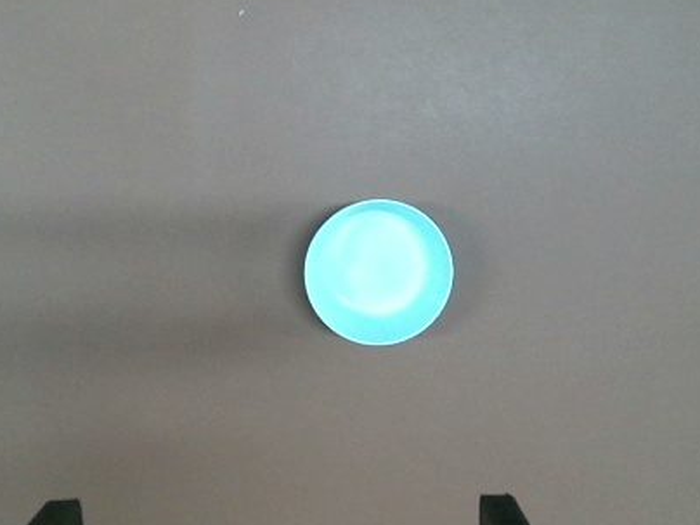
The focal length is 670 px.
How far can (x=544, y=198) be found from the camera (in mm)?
578

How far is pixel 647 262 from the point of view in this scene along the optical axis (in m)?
0.589

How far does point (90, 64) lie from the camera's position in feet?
1.798

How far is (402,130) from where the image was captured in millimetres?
564

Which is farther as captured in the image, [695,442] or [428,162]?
[695,442]

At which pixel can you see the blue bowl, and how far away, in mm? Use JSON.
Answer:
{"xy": [378, 274], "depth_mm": 576}

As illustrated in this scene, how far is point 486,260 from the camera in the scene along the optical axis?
0.586 metres

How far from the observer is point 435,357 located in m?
0.600

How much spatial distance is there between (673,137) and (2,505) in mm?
687

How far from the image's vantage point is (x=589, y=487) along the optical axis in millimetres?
625

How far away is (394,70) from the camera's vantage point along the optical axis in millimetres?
555

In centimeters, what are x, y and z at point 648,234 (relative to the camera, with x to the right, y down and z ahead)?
(25.7, -2.4, 58.5)

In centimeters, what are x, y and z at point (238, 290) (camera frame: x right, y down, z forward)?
(-9.8, 2.4, 58.5)

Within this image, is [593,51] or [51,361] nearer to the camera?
[593,51]

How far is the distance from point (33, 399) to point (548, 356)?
0.466m

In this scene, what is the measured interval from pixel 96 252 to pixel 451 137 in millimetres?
321

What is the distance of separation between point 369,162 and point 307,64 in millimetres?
95
